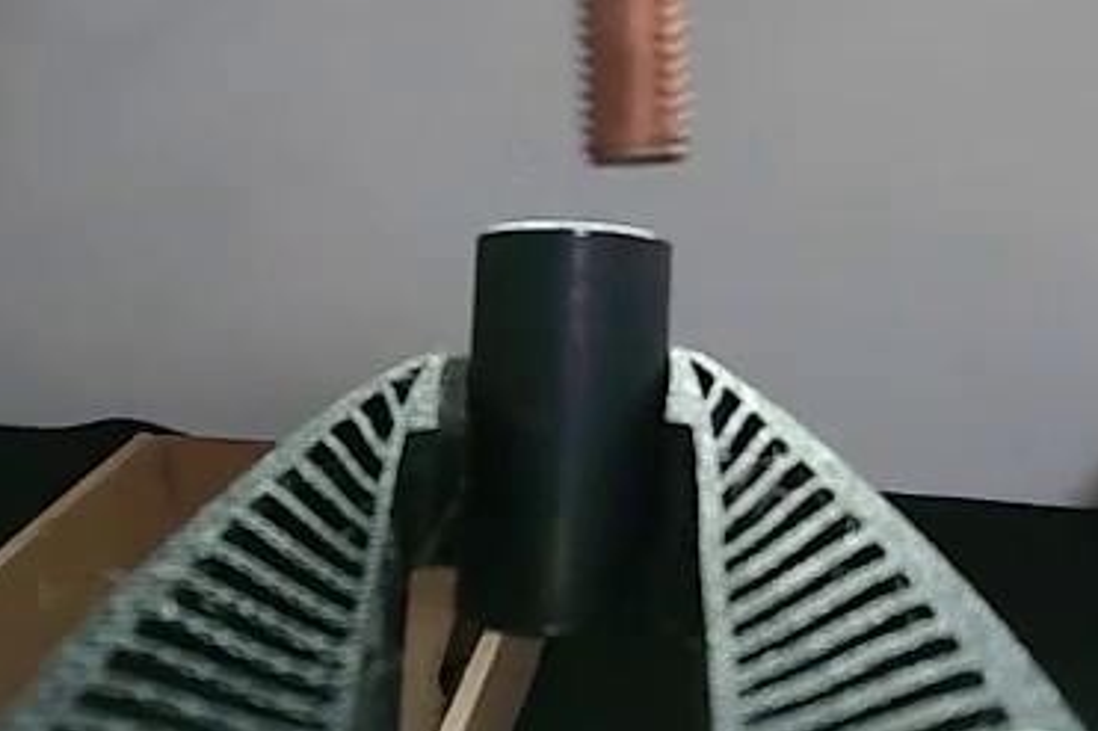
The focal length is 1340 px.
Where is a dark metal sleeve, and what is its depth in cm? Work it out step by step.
Pixel: (569, 297)
Endpoints: (557, 635), (574, 224)
Size in pixels = sqrt((574 - 557)^2 + (635 - 224)^2) = 411 px
Actual size ≈ 3.7 cm
Distance from the camera = focal length * actual size / size in pixels = 1340 * 3.7 / 411 = 12.1 cm
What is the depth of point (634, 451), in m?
0.127
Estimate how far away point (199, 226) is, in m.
0.556
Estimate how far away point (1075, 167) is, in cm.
46.9
